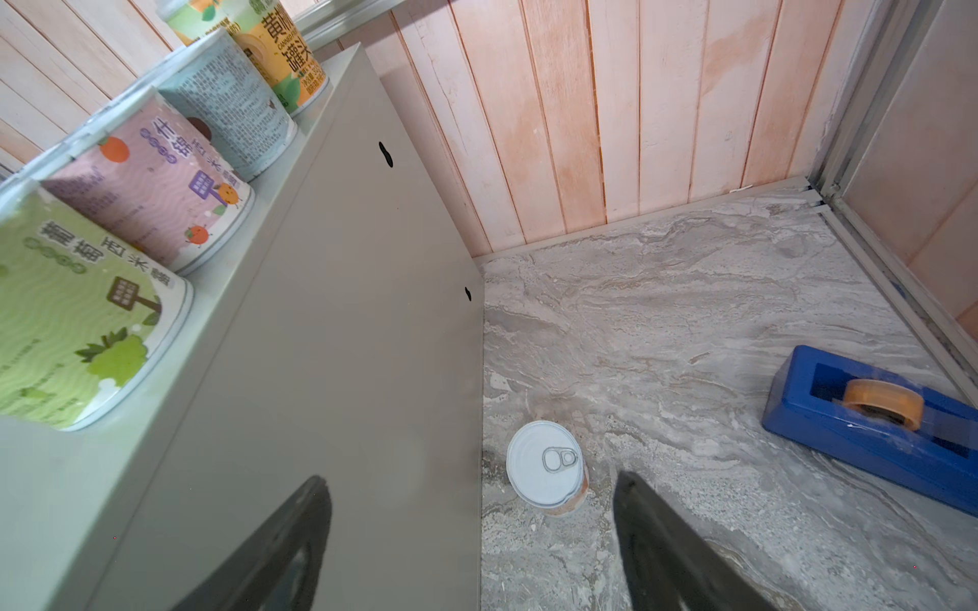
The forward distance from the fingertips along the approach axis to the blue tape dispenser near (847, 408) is 138 mm.
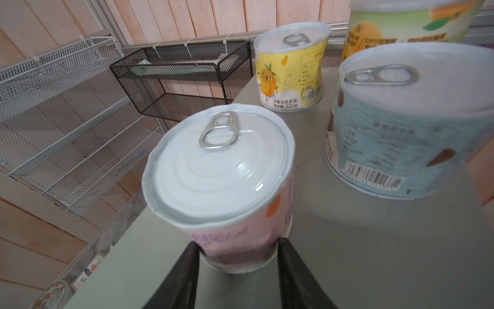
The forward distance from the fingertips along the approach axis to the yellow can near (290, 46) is 123 mm.
